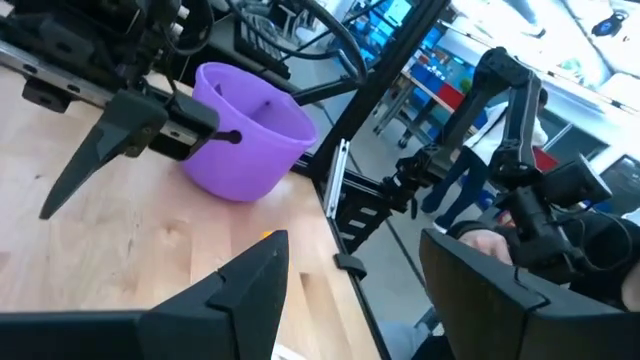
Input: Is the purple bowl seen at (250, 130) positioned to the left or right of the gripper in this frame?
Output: left
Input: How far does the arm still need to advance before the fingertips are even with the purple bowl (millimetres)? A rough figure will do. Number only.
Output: 269
